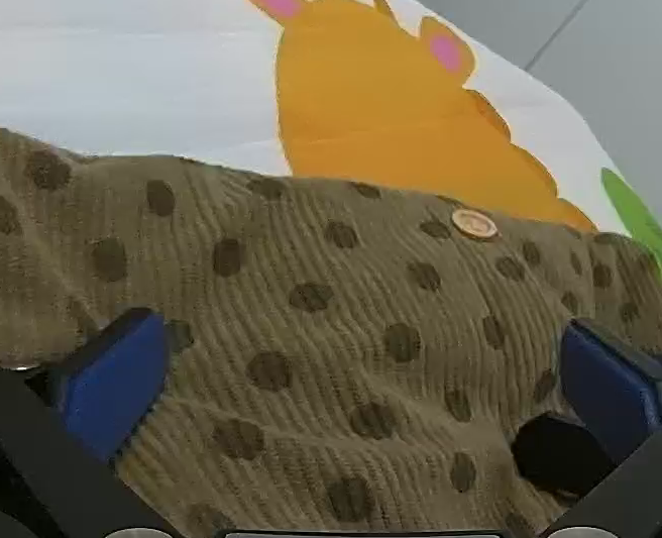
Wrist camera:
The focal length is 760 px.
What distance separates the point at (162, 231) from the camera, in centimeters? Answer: 16.4 cm
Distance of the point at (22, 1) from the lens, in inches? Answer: 9.6 in
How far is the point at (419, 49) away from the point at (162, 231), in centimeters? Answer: 28.2 cm
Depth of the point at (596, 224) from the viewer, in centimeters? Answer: 40.3 cm
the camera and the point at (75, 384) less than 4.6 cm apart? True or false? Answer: false
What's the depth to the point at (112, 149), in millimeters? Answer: 228 mm
